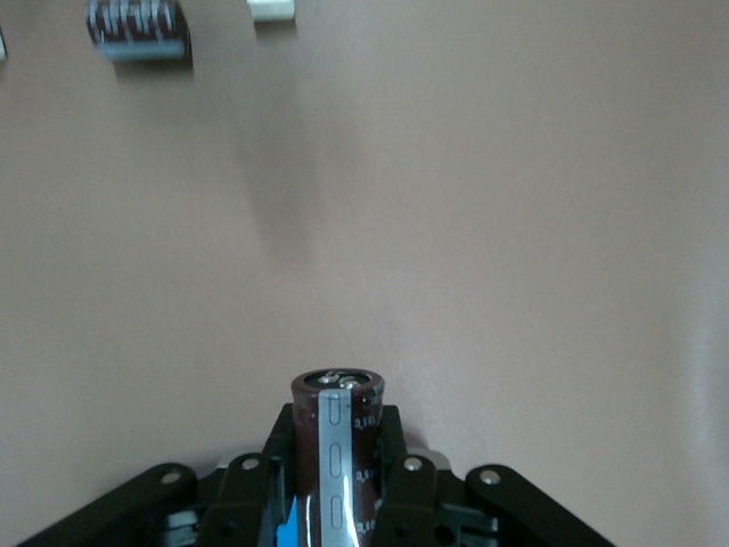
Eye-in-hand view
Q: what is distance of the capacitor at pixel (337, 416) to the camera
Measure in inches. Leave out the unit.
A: 4.9
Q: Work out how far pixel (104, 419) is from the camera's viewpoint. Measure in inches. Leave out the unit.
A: 12.5
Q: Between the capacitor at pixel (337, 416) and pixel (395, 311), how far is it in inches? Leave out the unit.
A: 7.6
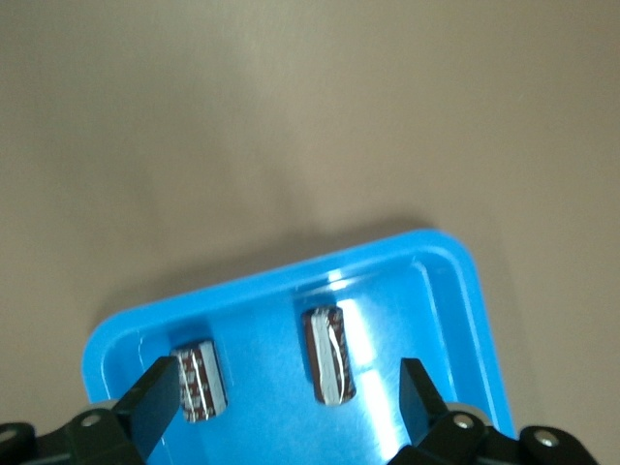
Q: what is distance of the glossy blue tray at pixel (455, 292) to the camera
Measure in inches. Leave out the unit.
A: 10.1
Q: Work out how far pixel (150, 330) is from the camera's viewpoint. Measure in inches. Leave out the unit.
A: 9.3
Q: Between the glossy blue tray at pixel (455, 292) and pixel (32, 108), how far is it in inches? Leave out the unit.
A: 12.2
